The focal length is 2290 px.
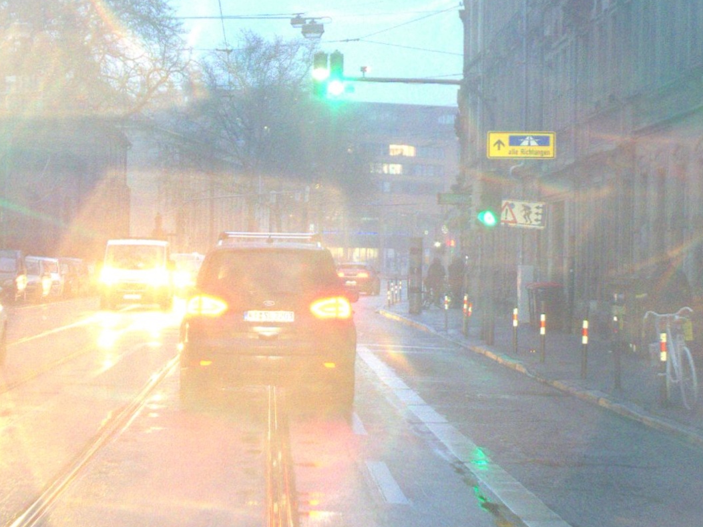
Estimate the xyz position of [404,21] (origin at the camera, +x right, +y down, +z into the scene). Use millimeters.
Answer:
(1042, -4750, 45226)

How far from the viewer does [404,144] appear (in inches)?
1786

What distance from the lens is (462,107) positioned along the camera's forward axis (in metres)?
45.3

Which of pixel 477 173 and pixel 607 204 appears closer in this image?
pixel 477 173

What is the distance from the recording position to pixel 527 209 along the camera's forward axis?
5093 centimetres

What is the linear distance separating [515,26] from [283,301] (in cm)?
2295

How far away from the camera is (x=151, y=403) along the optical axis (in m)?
22.8

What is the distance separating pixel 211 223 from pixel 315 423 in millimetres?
2277

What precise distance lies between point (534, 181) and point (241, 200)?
2843cm

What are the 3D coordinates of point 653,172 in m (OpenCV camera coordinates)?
(5.94, -1.78, 45.07)

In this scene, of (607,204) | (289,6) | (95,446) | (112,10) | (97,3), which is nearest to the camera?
(95,446)

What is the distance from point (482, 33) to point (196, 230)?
23.0 m

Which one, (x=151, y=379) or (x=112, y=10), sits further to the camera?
(x=112, y=10)

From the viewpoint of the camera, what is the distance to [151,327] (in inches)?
899

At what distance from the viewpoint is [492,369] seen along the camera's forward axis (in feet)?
149

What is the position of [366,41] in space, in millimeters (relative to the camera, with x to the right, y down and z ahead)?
(305, -4326, 44752)

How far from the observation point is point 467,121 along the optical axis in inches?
1782

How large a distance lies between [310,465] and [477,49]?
918 inches

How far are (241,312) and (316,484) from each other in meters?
1.87

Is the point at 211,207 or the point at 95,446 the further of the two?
the point at 211,207

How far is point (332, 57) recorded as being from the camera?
4522 cm

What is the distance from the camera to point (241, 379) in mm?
22956

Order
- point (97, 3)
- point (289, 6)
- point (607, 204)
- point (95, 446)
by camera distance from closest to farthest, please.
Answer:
point (95, 446), point (289, 6), point (607, 204), point (97, 3)
